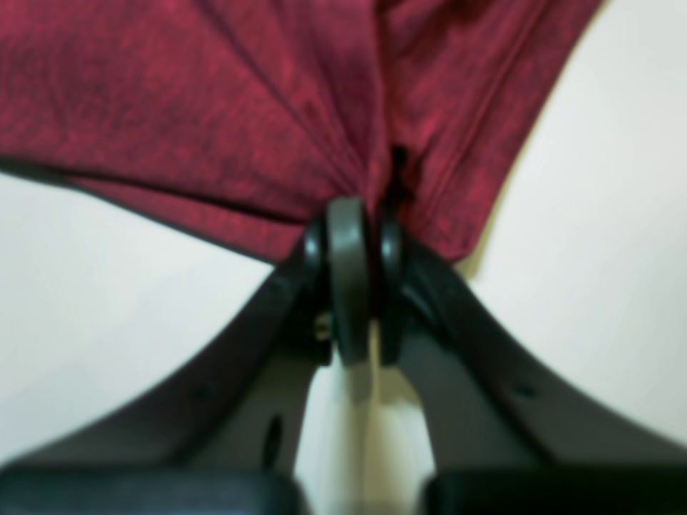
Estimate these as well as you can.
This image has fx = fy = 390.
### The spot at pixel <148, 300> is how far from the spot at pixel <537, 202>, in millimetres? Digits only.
119

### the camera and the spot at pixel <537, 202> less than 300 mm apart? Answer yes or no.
yes

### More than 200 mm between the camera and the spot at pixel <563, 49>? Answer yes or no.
no

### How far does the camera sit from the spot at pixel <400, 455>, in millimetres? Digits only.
116

